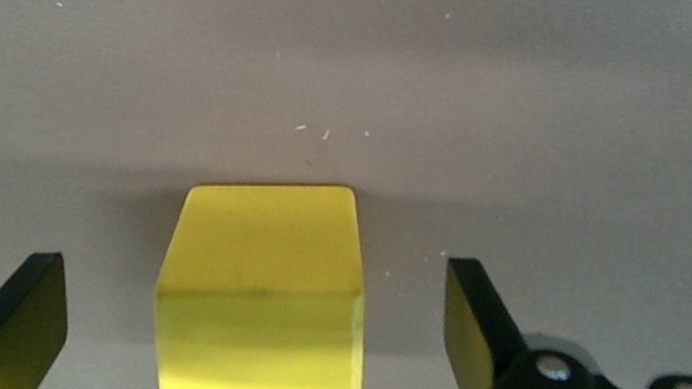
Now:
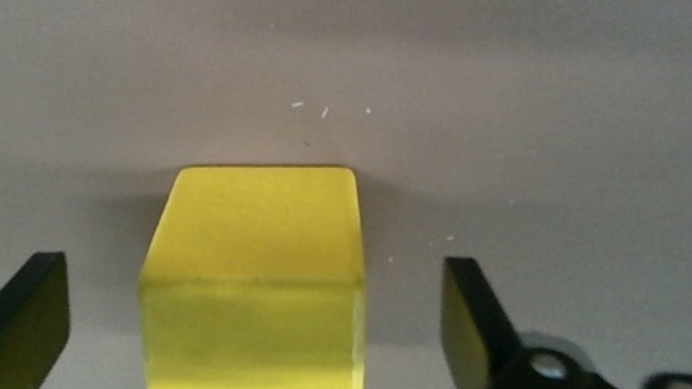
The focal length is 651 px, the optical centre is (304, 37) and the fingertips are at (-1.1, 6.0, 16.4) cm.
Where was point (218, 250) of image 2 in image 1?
[226, 264]
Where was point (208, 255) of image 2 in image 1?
[217, 269]
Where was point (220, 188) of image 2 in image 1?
[228, 206]
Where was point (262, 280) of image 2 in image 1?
[268, 292]
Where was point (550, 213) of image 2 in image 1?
[542, 226]
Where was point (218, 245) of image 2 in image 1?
[226, 260]
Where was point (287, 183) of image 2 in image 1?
[290, 201]
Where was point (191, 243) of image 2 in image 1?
[202, 258]
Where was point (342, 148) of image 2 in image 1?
[343, 167]
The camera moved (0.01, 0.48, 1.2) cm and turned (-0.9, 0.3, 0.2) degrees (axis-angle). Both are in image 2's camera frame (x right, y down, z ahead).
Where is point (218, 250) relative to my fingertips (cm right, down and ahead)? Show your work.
Same point in image 1: (226, 264)
Lens distortion: small
Without the rotation = (226, 264) rotated by (0.9, -0.3, -0.2) degrees = (224, 253)
Parallax in x = 224 − 218 = 6 px, too small to triangulate
Estimated depth ≈ 14.6 cm
Right of the camera = (x − centre x) × depth / focal length = (218 − 304) × 14.6 / 651 = -1.9 cm
Down from the camera = (y − centre y) × depth / focal length = (250 − 37) × 14.6 / 651 = 4.8 cm
From the fingertips = (right, down, depth) − fingertips = (-1.9, 4.8, 14.6) − (-1.1, 6.0, 16.4) = (-0.8, -1.2, -1.8) cm
If I closed now, would that point be between the fingertips? maybe
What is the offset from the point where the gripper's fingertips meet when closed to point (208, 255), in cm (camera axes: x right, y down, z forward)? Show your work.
Same point in image 1: (217, 269)
Lens distortion: small
Without the rotation = (217, 269) rotated by (0.9, -0.3, -0.2) degrees = (215, 258)
Parallax in x = 215 − 208 = 7 px, too small to triangulate
Estimated depth ≈ 14.4 cm
Right of the camera = (x − centre x) × depth / focal length = (208 − 304) × 14.4 / 651 = -2.1 cm
Down from the camera = (y − centre y) × depth / focal length = (255 − 37) × 14.4 / 651 = 4.8 cm
From the fingertips = (right, down, depth) − fingertips = (-2.1, 4.8, 14.4) − (-1.1, 6.0, 16.4) = (-1.0, -1.2, -2.0) cm
If I closed now, would that point be between the fingertips? maybe
